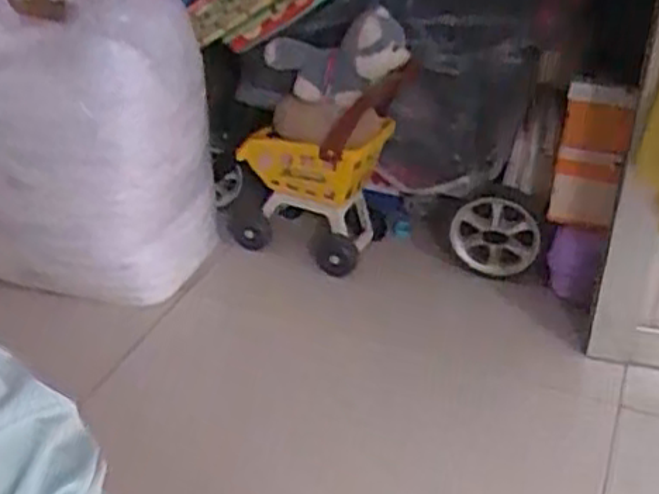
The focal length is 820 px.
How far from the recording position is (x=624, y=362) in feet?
4.903

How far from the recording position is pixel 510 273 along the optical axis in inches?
66.53

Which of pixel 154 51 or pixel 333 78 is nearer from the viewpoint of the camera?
pixel 154 51

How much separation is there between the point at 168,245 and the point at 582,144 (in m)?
0.758

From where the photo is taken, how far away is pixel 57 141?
1.391 metres

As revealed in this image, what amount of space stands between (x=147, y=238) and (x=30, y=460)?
1.157m

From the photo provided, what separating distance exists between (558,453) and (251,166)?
825 mm

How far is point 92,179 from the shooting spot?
1412 millimetres

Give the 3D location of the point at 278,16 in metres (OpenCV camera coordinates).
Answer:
(-0.096, -0.431, 1.532)

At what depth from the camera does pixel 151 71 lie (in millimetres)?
1297

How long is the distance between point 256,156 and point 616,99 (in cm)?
67.6

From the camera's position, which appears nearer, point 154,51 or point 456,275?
point 154,51

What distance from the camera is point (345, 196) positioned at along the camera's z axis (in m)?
1.532

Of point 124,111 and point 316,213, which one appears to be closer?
point 124,111

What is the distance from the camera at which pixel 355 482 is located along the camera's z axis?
1785 mm

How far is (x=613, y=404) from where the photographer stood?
147.3 centimetres

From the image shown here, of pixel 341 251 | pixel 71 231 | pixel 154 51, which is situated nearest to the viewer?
pixel 154 51

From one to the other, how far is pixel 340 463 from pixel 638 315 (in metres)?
0.708

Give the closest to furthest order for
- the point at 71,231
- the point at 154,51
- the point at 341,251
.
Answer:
the point at 154,51
the point at 71,231
the point at 341,251

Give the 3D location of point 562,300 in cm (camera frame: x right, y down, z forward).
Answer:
(44.6, 10.2, 160.4)

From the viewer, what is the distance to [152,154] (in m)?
1.395

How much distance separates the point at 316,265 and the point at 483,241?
0.342 metres

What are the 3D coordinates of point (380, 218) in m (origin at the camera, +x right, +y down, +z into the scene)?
(0.112, -0.062, 1.809)
